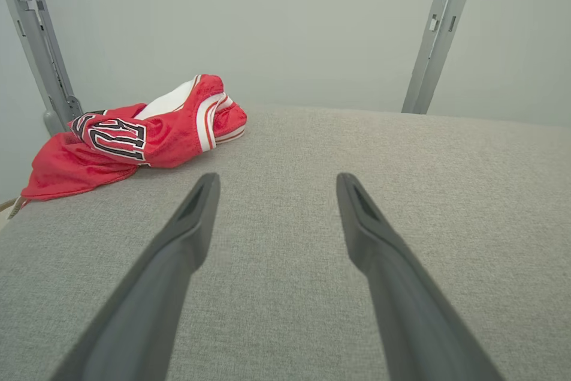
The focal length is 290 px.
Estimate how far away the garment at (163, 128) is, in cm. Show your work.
Physical size ≈ 26.4 cm
Edge pixels: (31, 173), (236, 104)
Size in pixels = √((236 − 31)² + (173 − 104)²) = 216 px
Depth = focal length × physical size ÷ size in pixels = 290 × 26.4 ÷ 216 = 35.4 cm
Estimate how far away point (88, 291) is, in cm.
22.6
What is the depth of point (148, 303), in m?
0.063
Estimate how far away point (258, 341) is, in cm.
20.2
